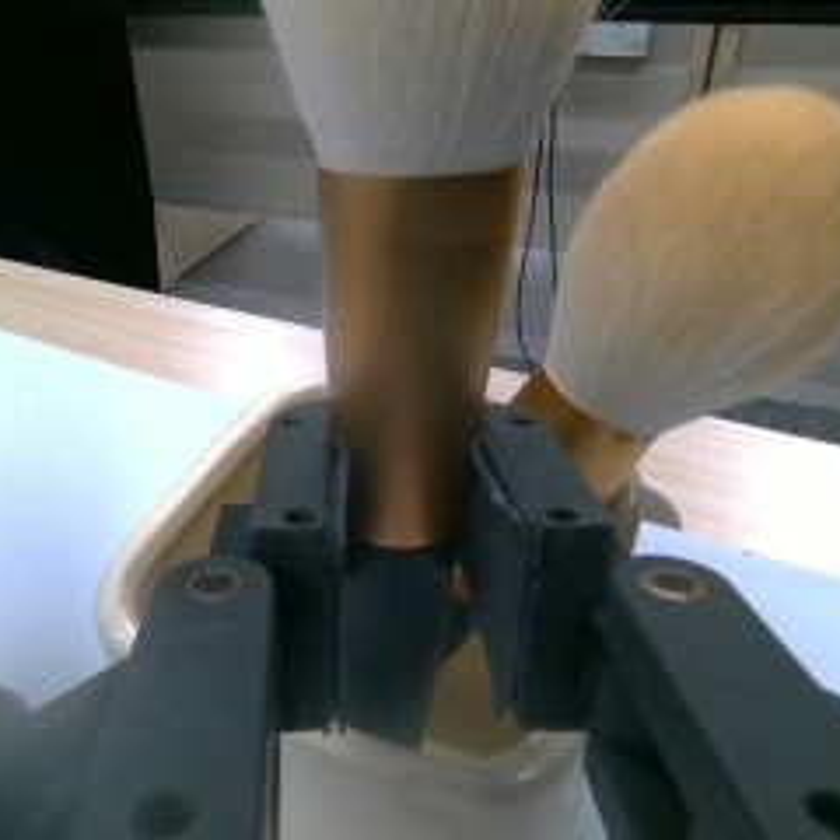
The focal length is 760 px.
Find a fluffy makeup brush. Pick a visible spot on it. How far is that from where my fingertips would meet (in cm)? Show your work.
Where the fingertips would meet: pixel (395, 462), depth ≈ 11.2 cm
Fluffy makeup brush: pixel (726, 250), depth ≈ 10.0 cm
Forward = object depth - fingertip depth = 10.0 - 11.2 = -1.2 cm
Right of the fingertips ≈ 4.3 cm
Down from the fingertips ≈ -2.9 cm
Total distance = √(forward² + right² + down²) = √((-1.2)² + 4.3² + (-2.9)²) = 5.3 cm
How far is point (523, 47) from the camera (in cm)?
6.1
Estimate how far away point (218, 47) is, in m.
1.456
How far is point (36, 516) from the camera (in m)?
0.305
